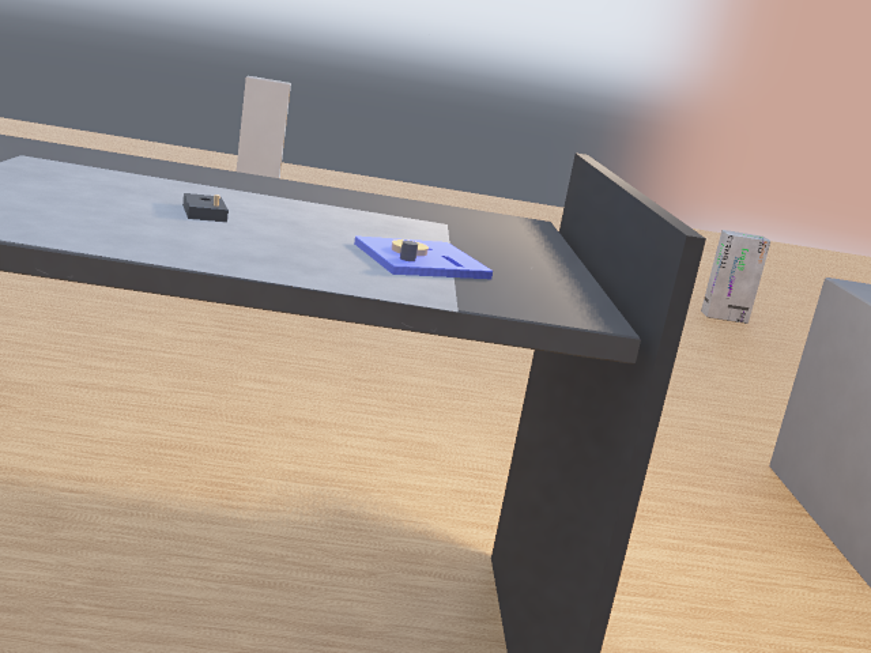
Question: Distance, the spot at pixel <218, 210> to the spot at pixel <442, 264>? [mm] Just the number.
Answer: 284

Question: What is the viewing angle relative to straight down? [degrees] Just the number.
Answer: 73

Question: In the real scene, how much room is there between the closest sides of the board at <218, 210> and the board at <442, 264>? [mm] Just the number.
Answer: 155

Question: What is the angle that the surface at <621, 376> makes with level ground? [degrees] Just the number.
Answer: 90

